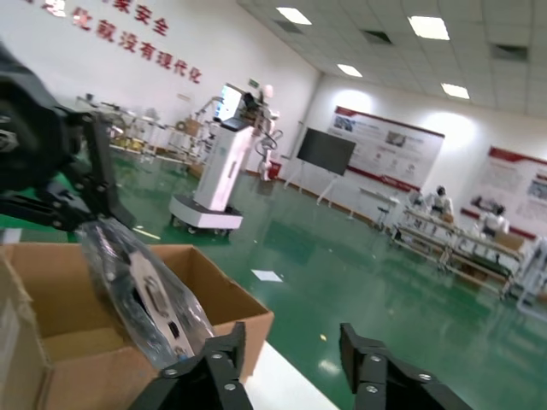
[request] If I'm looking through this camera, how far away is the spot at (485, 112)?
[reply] 655.9 cm
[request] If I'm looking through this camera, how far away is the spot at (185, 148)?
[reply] 654.2 cm
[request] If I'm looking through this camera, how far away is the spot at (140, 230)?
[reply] 300.0 cm
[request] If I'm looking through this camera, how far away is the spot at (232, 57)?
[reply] 734.7 cm
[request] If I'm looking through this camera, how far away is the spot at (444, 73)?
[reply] 618.6 cm
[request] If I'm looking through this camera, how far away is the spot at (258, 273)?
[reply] 302.3 cm
